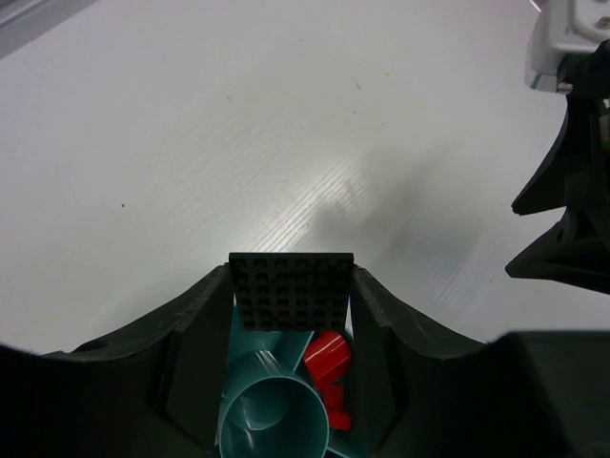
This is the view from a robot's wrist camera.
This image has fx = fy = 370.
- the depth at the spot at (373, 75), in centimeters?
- Roughly 39.5 cm
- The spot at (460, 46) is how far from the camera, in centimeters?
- Roughly 42.9 cm
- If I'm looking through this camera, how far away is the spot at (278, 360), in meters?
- Roughly 0.236 m
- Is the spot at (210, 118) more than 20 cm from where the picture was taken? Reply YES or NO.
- YES
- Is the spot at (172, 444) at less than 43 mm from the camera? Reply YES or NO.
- NO
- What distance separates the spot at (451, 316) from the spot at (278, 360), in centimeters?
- Roughly 20.9 cm
